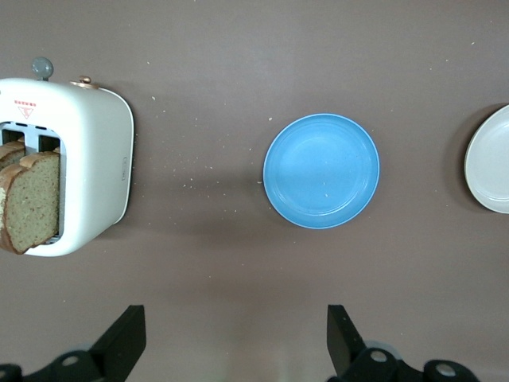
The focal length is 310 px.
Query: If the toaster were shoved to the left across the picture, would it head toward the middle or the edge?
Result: the edge
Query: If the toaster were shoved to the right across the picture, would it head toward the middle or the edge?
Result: the middle
